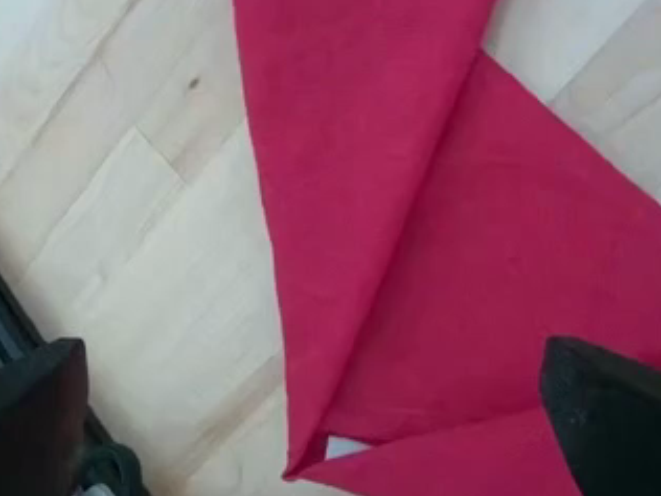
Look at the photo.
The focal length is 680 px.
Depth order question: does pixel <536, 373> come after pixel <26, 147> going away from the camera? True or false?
false
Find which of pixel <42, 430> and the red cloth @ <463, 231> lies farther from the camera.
the red cloth @ <463, 231>
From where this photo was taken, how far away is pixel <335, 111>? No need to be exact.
27 cm
